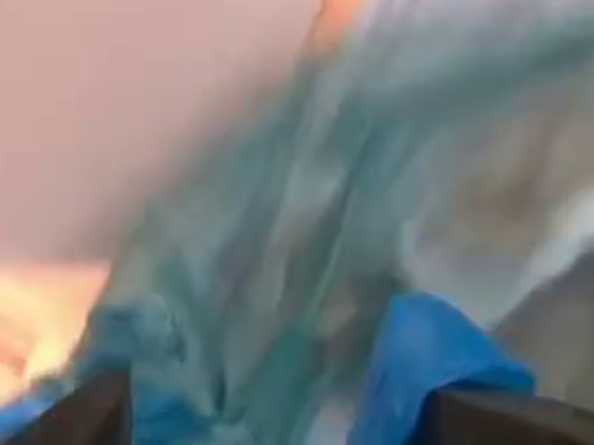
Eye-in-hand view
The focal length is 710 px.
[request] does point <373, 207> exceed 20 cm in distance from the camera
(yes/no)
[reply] yes
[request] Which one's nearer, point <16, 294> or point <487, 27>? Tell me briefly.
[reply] Weighing point <16, 294> against point <487, 27> for camera distance, the nearer is point <487, 27>.
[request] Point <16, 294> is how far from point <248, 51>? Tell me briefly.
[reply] The segment joining point <248, 51> and point <16, 294> has a length of 20.0 cm.
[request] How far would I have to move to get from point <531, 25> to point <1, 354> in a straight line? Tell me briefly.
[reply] The vector from point <531, 25> to point <1, 354> has a length of 31.4 cm.
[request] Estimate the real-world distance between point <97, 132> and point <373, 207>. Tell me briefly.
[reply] Point <97, 132> and point <373, 207> sit about 13.9 cm from each other.
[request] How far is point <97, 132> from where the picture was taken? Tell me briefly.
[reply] Seen from the camera, point <97, 132> lies at a depth of 22.0 cm.
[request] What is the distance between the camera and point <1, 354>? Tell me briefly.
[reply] Point <1, 354> sits 38.2 cm from the camera.
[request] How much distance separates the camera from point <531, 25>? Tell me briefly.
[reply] The range from the camera to point <531, 25> is 31.8 cm.
